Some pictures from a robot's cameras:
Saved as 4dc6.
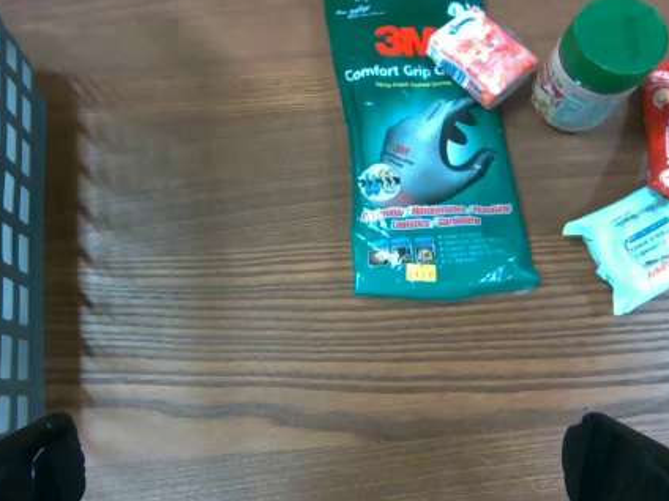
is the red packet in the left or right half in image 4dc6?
Right.
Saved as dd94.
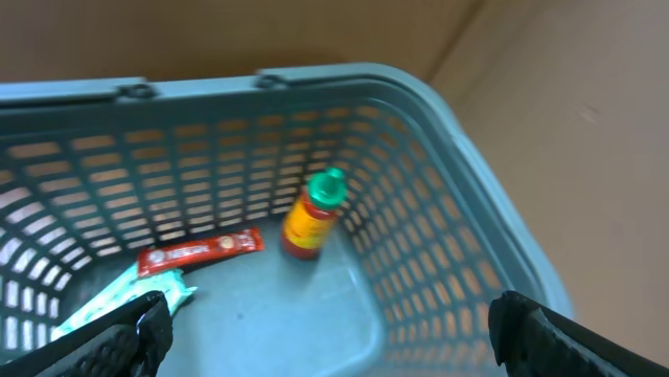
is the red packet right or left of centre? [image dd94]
Left.
